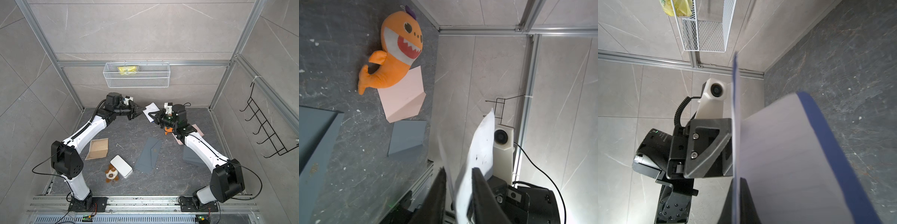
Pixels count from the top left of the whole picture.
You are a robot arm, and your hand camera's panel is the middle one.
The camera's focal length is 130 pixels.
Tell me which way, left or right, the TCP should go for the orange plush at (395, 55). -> left
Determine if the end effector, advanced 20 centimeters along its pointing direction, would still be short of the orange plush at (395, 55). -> yes
